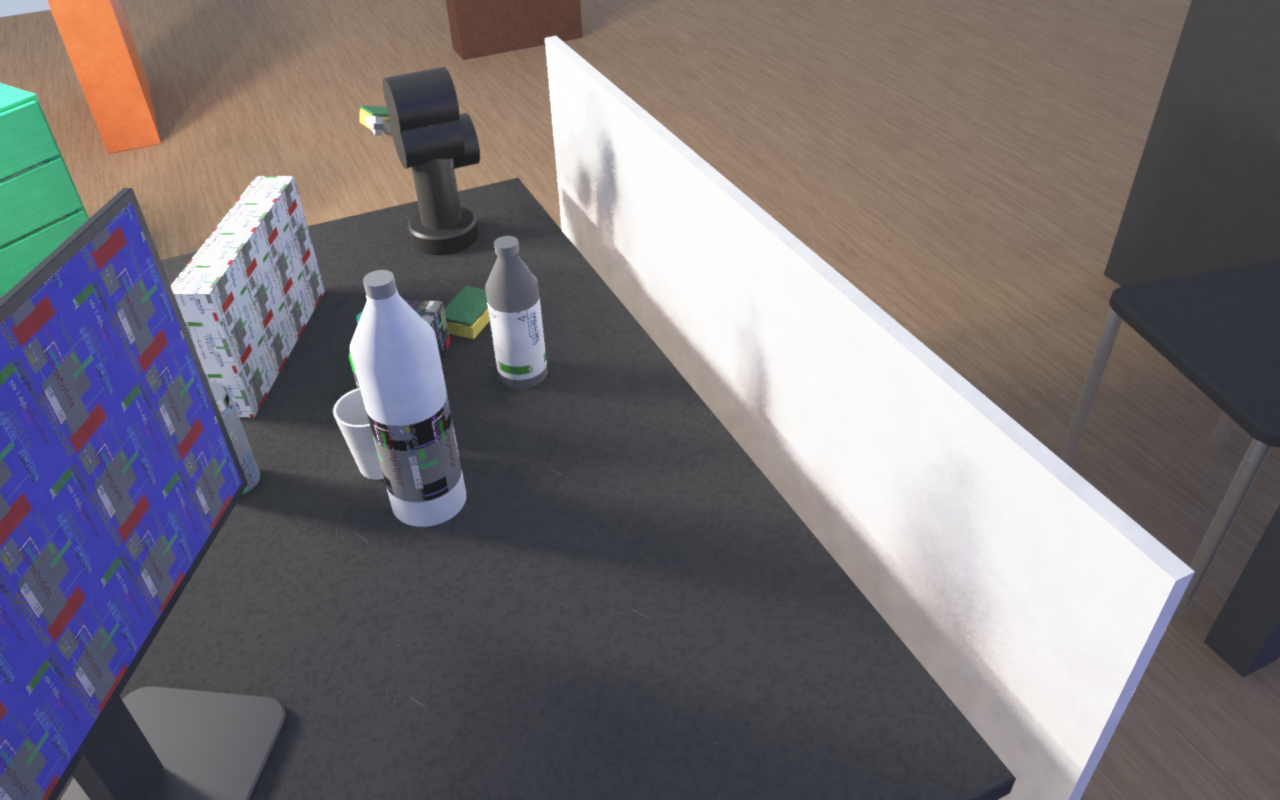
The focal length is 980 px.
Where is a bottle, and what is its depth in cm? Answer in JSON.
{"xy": [407, 406], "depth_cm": 102.7}
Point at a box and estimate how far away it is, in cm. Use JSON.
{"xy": [251, 291], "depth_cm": 128.5}
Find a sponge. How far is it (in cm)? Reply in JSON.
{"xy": [467, 312], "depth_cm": 142.6}
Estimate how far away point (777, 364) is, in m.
1.25
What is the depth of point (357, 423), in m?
1.20
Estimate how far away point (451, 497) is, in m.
1.13
